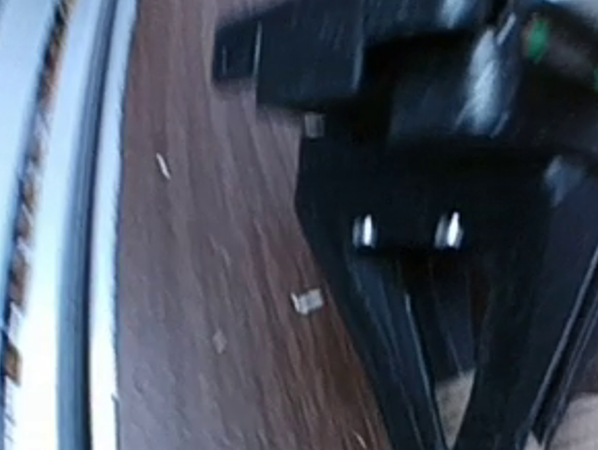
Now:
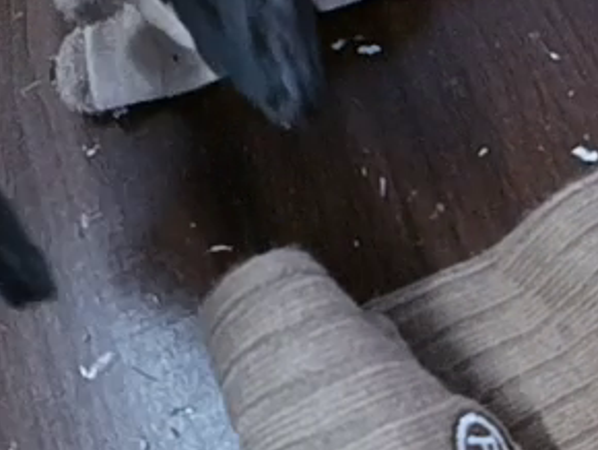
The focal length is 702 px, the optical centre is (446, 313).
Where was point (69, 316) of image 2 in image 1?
[286, 266]
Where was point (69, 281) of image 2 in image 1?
[288, 243]
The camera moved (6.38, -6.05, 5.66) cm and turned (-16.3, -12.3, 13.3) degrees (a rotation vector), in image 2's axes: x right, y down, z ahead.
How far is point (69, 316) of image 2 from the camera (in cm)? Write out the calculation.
Match in image 1: (286, 266)
Lens distortion: too large to triangulate
Depth: about 12.6 cm
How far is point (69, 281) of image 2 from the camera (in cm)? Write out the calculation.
Match in image 1: (288, 243)
Lens distortion: too large to triangulate
Depth: about 12.8 cm
